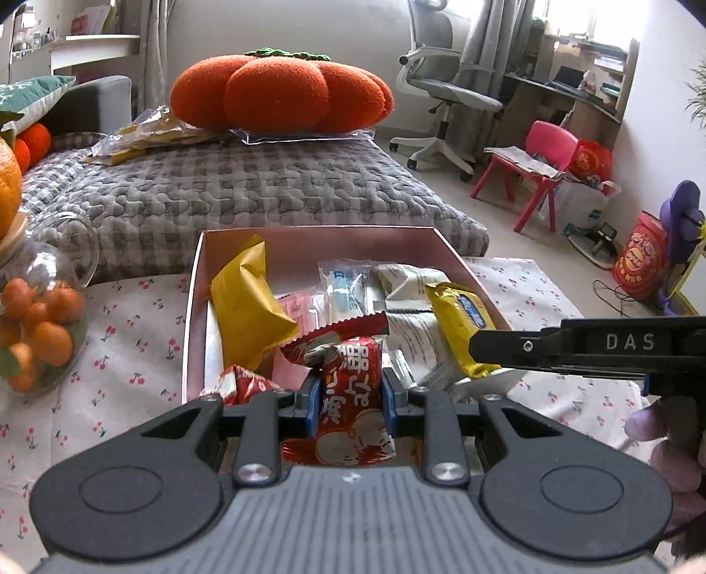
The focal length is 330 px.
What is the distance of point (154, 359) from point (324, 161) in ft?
0.992

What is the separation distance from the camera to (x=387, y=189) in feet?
1.239

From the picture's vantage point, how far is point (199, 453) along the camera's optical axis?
6.7 centimetres

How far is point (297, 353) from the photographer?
0.145 metres

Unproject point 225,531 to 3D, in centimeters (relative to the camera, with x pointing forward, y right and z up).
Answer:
(4.4, -2.2, -4.0)

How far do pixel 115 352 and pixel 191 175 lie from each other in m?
0.216

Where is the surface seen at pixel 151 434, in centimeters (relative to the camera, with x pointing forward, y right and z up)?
(7.1, -5.4, -3.6)

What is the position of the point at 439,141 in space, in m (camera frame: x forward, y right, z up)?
(1.666, 0.508, 0.900)

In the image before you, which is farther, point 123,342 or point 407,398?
point 123,342

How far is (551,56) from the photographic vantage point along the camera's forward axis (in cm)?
151.7

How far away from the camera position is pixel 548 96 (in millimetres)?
1538

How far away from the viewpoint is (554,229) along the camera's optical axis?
1356 mm

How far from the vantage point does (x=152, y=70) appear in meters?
1.226

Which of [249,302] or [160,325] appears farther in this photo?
[160,325]

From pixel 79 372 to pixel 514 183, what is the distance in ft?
6.444

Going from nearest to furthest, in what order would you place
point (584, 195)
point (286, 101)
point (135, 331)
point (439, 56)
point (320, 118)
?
point (135, 331) < point (286, 101) < point (320, 118) < point (584, 195) < point (439, 56)

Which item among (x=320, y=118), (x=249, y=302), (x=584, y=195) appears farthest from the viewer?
(x=584, y=195)

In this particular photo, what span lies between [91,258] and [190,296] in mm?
156

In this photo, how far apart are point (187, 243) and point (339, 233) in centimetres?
15.8

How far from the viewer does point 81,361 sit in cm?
21.1

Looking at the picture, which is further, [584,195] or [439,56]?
[439,56]

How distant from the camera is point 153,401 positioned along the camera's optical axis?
0.205 m

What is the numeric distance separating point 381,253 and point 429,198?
0.377 ft
